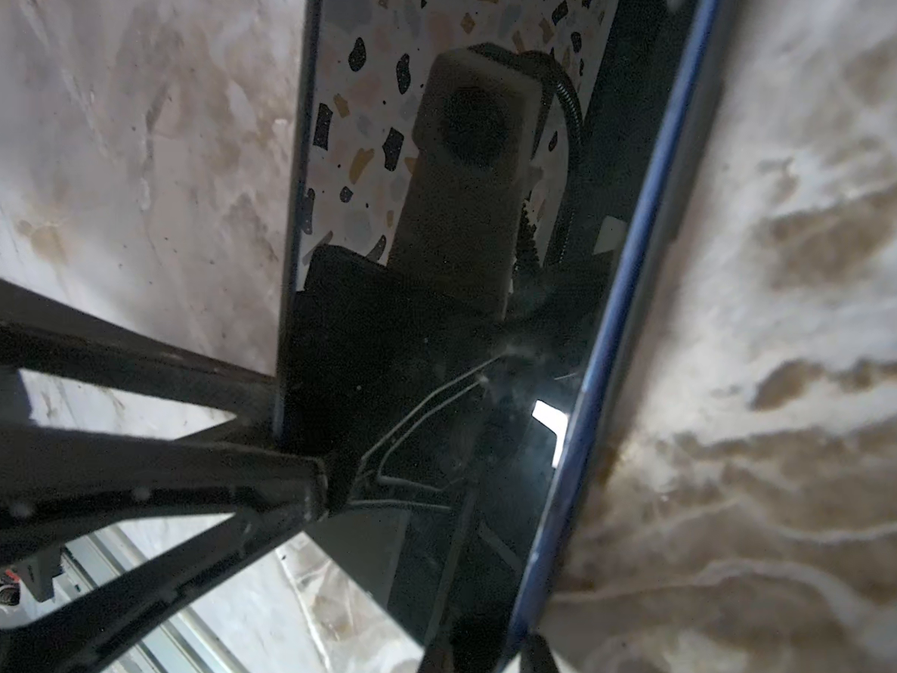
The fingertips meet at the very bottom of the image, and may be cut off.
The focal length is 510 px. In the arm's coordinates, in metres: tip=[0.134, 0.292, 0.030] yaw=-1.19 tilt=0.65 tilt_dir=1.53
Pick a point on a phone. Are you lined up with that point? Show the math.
Phone: at (464, 317)
Spot straight below the gripper: (498, 645)
Error right in the image ≈ -0.008 m
Error up in the image ≈ 0.059 m
Image right, in the arm's axes = (cos(yaw), sin(yaw)) = (cos(-1.19), sin(-1.19)) = (0.372, -0.928)
Image up, in the arm's axes = (-sin(yaw), cos(yaw)) = (0.928, 0.372)
Move = error right × image right + error up × image up = -0.008 × (0.372, -0.928) + 0.059 × (0.928, 0.372) = (0.052, 0.029) m
Target = tip + move = (0.134, 0.292) + (0.052, 0.029) = (0.186, 0.321) m
Distance to move = √(0.052² + 0.029²) = 0.060 m
Lined up (within 0.02 m)? 0.060 ≥ 0.02, so no
